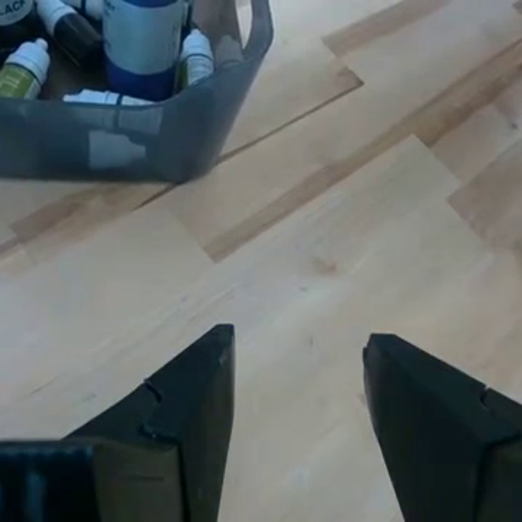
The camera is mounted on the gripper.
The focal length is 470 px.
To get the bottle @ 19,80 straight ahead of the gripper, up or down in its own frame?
Go up.
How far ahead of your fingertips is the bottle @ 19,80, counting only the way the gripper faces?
About 129mm along the axis.
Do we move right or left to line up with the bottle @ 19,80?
My answer: left.
